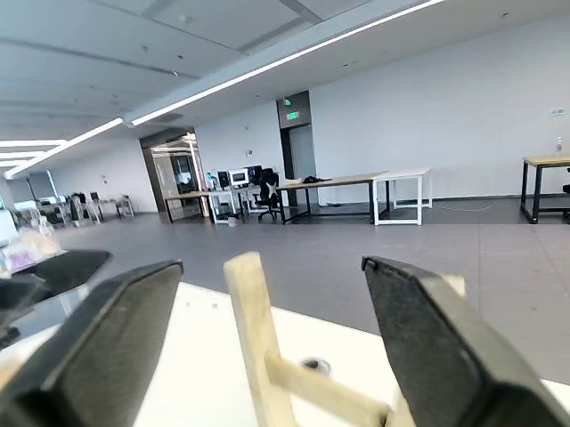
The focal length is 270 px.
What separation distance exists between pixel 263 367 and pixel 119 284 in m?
0.165

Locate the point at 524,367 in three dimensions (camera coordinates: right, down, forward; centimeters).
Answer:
(4.5, 2.5, 4.9)

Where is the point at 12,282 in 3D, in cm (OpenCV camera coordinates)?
(-17.4, 3.1, 17.1)

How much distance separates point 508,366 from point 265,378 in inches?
7.47

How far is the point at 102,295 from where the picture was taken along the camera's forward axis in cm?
6.5

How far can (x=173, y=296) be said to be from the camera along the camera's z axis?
0.301 ft

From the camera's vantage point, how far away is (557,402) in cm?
4.4

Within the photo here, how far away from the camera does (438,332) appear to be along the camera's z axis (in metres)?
0.060

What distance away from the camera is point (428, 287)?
2.61 inches

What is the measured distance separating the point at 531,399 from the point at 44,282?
25.9cm

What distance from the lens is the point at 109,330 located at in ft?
0.199

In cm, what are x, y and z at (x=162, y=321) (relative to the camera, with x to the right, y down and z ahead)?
(-3.7, 2.7, 8.3)

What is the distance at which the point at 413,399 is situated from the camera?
0.069 m

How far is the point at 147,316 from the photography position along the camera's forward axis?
7.5 centimetres

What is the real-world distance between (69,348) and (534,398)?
85 millimetres

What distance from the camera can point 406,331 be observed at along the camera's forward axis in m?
0.072
